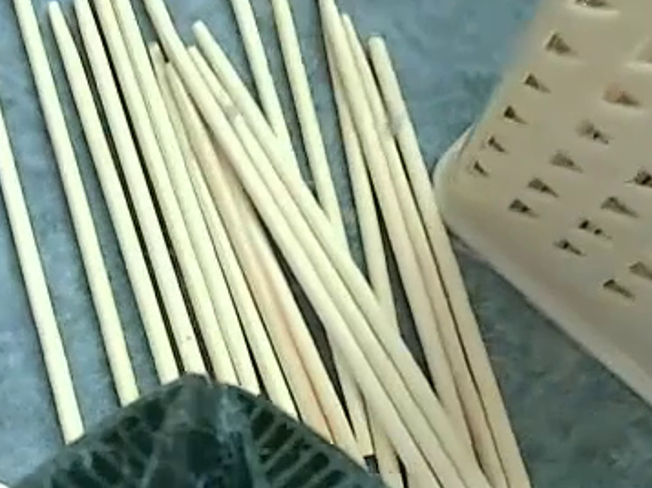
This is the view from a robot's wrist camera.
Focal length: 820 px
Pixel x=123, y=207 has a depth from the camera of 24.4 centimetres.
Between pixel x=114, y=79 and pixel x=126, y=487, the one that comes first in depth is pixel x=126, y=487.
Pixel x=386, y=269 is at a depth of 24.7 centimetres.
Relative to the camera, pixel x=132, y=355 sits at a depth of 23.2 centimetres.
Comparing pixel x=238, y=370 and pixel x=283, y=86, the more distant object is pixel x=283, y=86.
